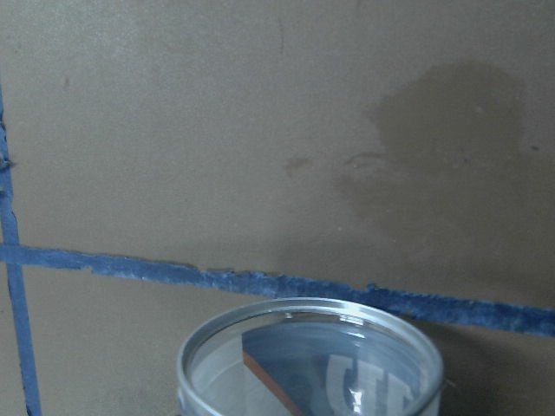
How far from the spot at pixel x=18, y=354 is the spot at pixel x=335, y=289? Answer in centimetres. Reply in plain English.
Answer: Straight-line distance, the spot at pixel x=335, y=289 to the spot at pixel x=18, y=354: 17.4 cm.
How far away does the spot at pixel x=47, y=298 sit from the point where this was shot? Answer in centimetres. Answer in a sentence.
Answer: From the lens, the spot at pixel x=47, y=298 is about 19.7 cm away.
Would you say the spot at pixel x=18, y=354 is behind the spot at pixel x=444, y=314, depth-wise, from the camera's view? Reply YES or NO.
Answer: YES.
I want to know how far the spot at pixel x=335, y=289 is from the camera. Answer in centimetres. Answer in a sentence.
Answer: In this image, the depth of the spot at pixel x=335, y=289 is roughly 15.5 cm.
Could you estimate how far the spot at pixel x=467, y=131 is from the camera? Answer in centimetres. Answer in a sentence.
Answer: The spot at pixel x=467, y=131 lies at roughly 13.2 cm from the camera.
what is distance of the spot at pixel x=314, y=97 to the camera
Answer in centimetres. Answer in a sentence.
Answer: As far as I can tell, the spot at pixel x=314, y=97 is 14.4 cm from the camera.
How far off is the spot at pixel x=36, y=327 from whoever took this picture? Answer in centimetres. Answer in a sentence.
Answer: The distance from the camera to the spot at pixel x=36, y=327 is 20.3 cm.
